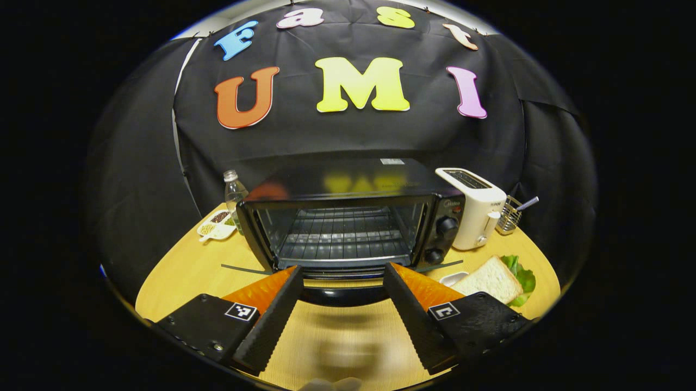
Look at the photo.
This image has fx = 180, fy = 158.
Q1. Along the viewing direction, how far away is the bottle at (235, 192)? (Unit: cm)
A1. Around 30.0 cm

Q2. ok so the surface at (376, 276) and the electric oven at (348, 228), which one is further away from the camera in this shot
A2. The electric oven at (348, 228)

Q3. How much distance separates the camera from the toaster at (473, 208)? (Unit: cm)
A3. Around 26.2 cm

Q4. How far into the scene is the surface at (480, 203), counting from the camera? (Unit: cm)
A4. Around 25.0 cm

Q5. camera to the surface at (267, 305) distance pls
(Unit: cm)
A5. Around 7.4 cm

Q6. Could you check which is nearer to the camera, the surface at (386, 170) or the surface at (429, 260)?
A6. The surface at (429, 260)

